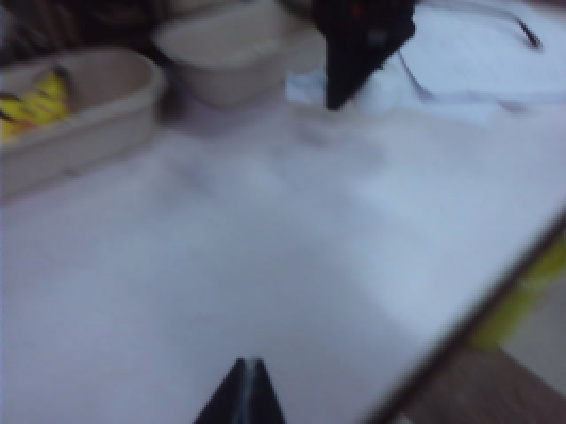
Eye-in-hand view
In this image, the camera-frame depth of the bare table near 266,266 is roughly 23.7 centimeters.
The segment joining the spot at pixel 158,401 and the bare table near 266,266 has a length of 8.9 centimeters.
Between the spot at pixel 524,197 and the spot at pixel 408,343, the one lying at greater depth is the spot at pixel 524,197.
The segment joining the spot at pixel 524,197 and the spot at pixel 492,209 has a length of 2.9 centimeters.
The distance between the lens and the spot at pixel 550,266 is 79.0 centimeters.
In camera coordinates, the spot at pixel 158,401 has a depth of 18.3 centimeters.
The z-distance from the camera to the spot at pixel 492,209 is 26.9 centimeters.
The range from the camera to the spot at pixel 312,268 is 23.5 centimeters.
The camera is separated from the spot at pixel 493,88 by 38.6 centimeters.
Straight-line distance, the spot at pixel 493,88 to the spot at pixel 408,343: 29.4 centimeters.
